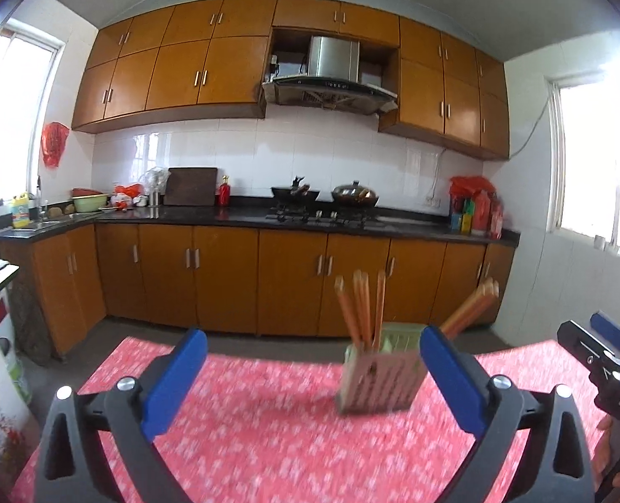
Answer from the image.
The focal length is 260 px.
Operator: Which of these two is further from the camera: the spot at 418,407, the spot at 527,337? Return JSON.
Robot: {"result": "spot at 527,337"}
Operator: Which of these two is further from the camera: the spot at 361,263, the spot at 366,116? Return JSON.
Robot: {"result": "spot at 366,116"}
Operator: How far away from the viewer does the spot at 528,321 sit in m? Return JSON.
Robot: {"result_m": 1.37}
Operator: dist the spot at 161,320 to the spot at 361,263 in m? Return JSON.
Robot: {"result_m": 1.33}
Operator: How much distance separates the camera from the spot at 161,320 in m? Return JSON.
Robot: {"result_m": 1.46}
